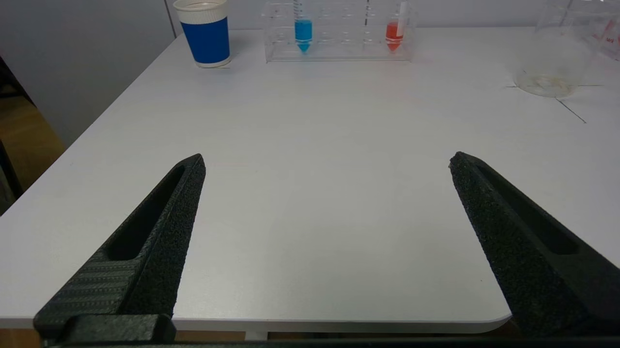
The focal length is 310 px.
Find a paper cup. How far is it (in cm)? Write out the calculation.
Pixel: (209, 27)
Opposite edges: (185, 34), (228, 31)
Size in the image = √((228 − 185)² + (34 − 31)²) = 43 px
True size ≈ 6.4 cm
Distance from the camera = focal length × true size / size in the image = 310 × 6.4 / 43 = 46.1 cm
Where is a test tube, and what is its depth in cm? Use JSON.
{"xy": [302, 18], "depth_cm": 49.5}
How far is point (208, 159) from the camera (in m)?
0.328
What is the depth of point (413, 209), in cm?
27.1
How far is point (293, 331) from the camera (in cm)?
21.2
